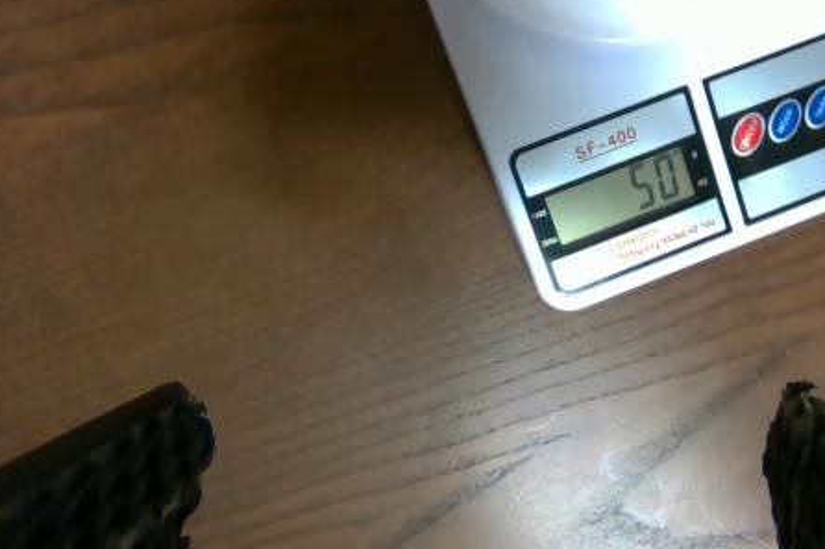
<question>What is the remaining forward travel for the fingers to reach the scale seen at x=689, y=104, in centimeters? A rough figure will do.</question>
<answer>14cm</answer>
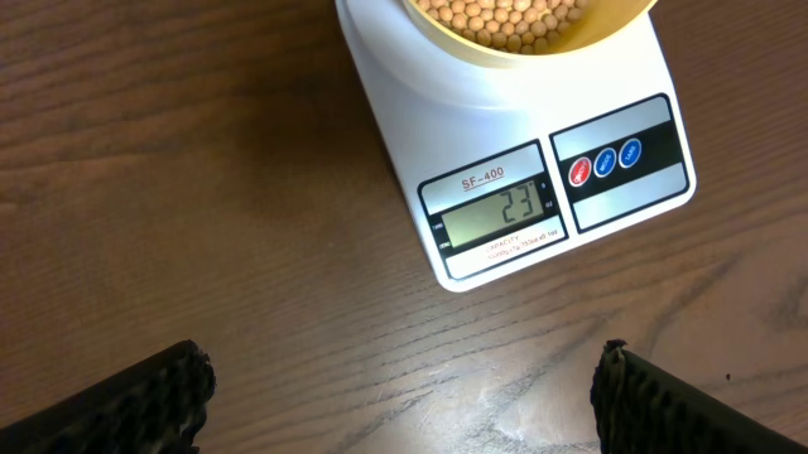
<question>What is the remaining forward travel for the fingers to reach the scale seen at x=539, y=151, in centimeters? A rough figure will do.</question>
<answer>13cm</answer>
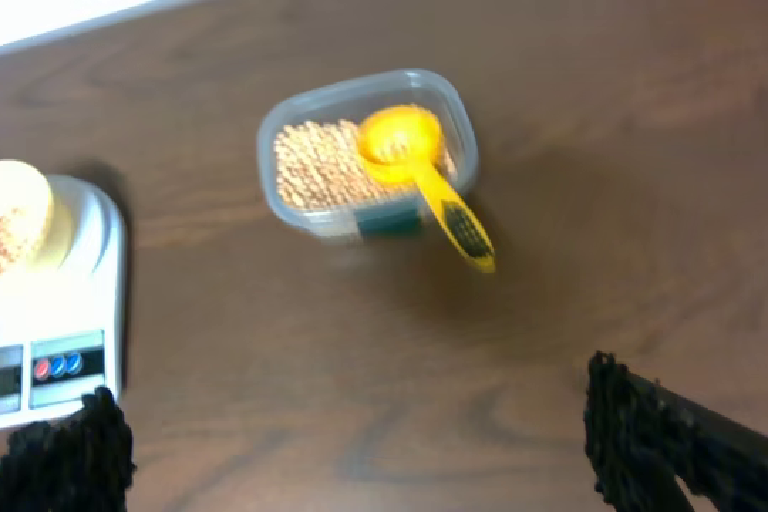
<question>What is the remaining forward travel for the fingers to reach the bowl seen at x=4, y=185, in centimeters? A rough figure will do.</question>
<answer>31cm</answer>
